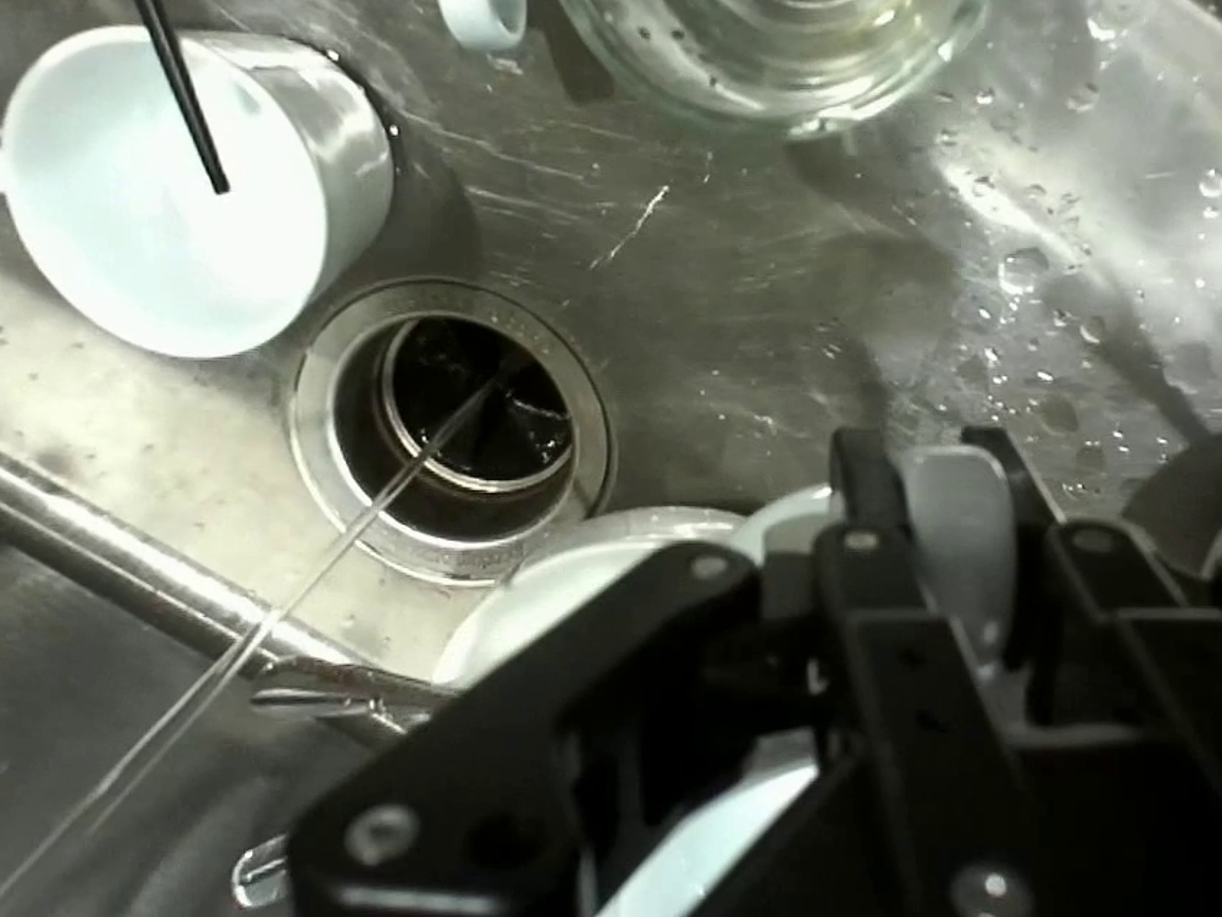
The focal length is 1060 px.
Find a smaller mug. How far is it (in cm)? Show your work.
Location: (189, 266)
Endpoints: (58, 290), (298, 44)
Size in pixels = √((298 − 58)² + (290 − 44)²) = 344 px
Real size ≈ 9.5 cm
Depth = focal length × real size / size in pixels = 1060 × 9.5 / 344 = 29.3 cm
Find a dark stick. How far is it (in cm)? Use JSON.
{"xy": [170, 54], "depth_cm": 25.8}
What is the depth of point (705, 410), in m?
0.360
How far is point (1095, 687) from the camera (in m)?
0.109
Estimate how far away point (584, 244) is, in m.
0.344
